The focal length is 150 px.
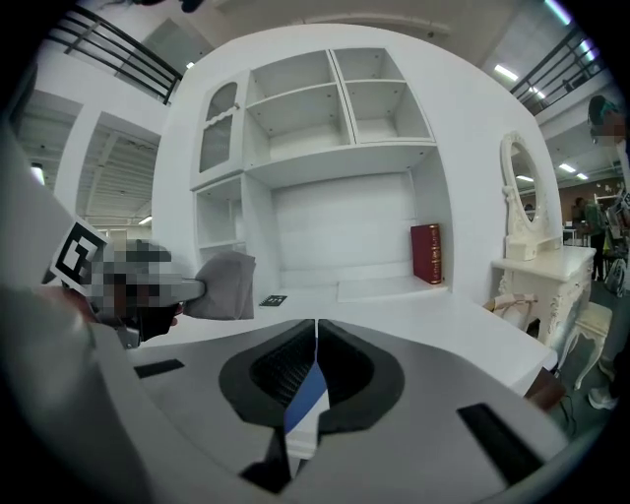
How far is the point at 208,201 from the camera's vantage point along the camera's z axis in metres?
0.610

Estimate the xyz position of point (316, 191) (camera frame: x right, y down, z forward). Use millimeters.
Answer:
(4, -276, 705)

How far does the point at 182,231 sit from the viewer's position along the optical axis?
0.918 m

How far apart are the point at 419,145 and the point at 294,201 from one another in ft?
1.913

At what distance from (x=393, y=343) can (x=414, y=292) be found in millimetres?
487

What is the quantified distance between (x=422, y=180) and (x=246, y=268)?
704mm

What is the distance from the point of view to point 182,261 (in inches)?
36.77

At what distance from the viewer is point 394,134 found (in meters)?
0.597

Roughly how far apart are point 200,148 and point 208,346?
835mm

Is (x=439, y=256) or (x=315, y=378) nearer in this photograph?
(x=315, y=378)

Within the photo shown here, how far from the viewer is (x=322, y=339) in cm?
9.4

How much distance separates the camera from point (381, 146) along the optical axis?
40.4 centimetres

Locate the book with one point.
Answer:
[307, 396]

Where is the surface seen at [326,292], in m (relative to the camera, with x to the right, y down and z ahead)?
(0.044, 0.189, 0.600)

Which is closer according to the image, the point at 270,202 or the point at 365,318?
the point at 365,318

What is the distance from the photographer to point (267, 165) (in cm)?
47.7

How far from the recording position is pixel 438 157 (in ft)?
1.225
